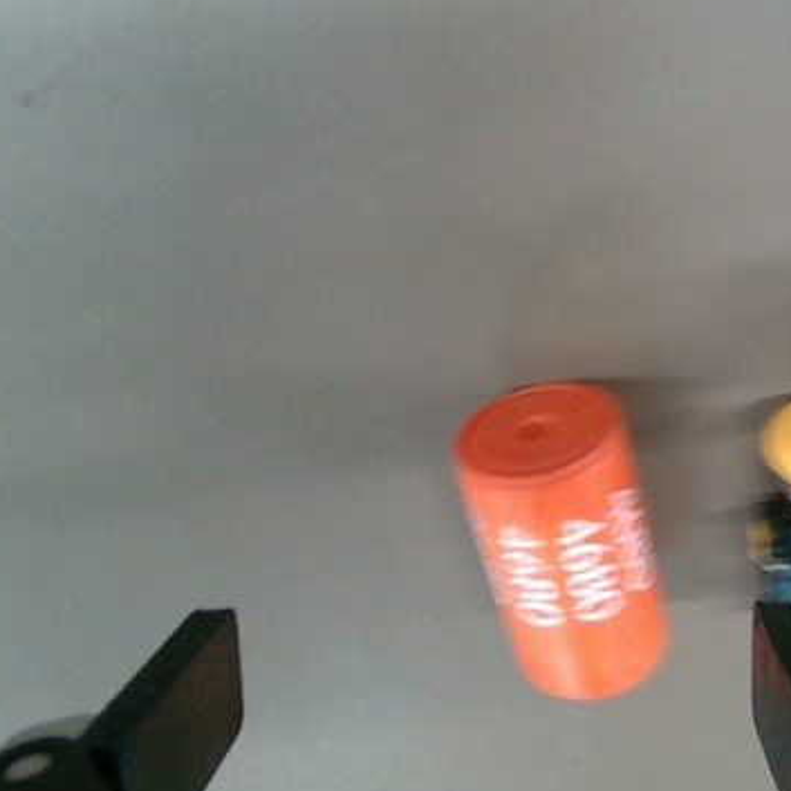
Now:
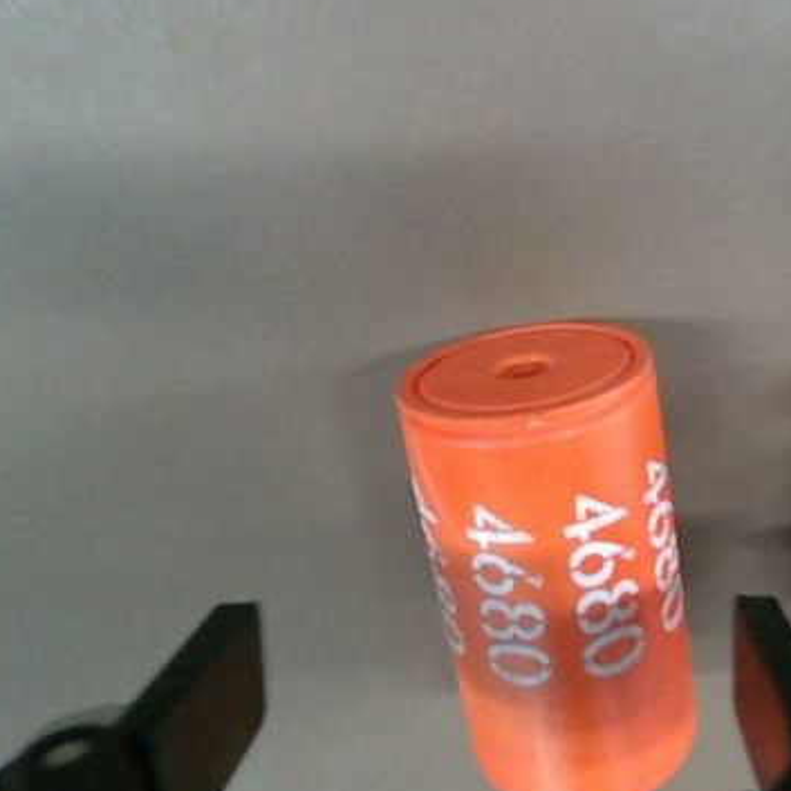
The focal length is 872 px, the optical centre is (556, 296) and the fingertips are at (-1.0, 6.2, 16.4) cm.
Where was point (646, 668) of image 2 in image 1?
[626, 613]
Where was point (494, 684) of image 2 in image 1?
[523, 624]
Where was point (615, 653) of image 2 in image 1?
[602, 606]
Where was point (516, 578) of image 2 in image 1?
[533, 566]
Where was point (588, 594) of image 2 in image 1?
[582, 574]
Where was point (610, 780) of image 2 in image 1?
[604, 679]
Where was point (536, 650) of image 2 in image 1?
[550, 605]
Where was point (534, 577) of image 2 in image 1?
[545, 565]
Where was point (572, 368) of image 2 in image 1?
[564, 433]
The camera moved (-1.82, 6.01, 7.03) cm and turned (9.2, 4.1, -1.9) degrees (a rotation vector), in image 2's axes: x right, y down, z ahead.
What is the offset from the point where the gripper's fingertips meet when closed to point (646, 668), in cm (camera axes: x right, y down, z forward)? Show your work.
Same point in image 1: (626, 613)
Lens distortion: small
With the camera's turn undone = (626, 613) rotated by (-9.2, -4.1, 1.9) degrees = (553, 783)
Parallax in y = 783 − 668 = 115 px
Pixels from centre = 783 − 296 = 487 px
Depth = (focal length × move down − pixels from centre × move ahead) / parallax = (872 × 6.01 − 487 × 7.03) / 115 = (5240.72 − 3423.61) / 115 = 1817.11 / 115 = 15.8 cm
Right of the camera = (x − centre x) × depth / focal length = (646 − 556) × 15.8 / 872 = 1.6 cm
Down from the camera = (y − centre y) × depth / focal length = (668 − 296) × 15.8 / 872 = 6.7 cm
Offset = (right, down, depth) − fingertips = (1.6, 6.7, 15.8) − (-1.0, 6.2, 16.4) = (2.6, 0.5, -0.6) cm
Would the fingertips close on that exact spot? maybe
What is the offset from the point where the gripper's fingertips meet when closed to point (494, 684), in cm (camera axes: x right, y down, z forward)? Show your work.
Same point in image 1: (523, 624)
Lens distortion: small
With the camera's turn undone = (523, 624) rotated by (-9.2, -4.1, 1.9) degrees = (441, 796)
Parallax in y = 796 − 684 = 112 px
Pixels from centre = 796 − 296 = 500 px
Depth = (focal length × move down − pixels from centre × move ahead) / parallax = (872 × 6.01 − 500 × 7.03) / 112 = (5240.72 − 3515) / 112 = 1725.72 / 112 = 15.4 cm
Right of the camera = (x − centre x) × depth / focal length = (494 − 556) × 15.4 / 872 = -1.1 cm
Down from the camera = (y − centre y) × depth / focal length = (684 − 296) × 15.4 / 872 = 6.9 cm
Offset = (right, down, depth) − fingertips = (-1.1, 6.9, 15.4) − (-1.0, 6.2, 16.4) = (-0.1, 0.7, -1.0) cm
Would the fingertips close on that exact spot? yes
